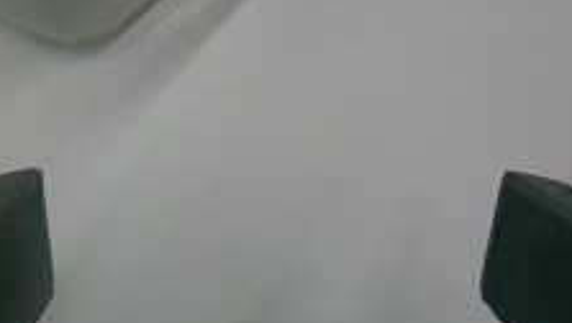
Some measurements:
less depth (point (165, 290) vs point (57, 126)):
point (165, 290)
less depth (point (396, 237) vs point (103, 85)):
point (396, 237)
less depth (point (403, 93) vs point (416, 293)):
point (416, 293)
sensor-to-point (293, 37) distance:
21.8cm
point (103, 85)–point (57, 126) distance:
2.4cm
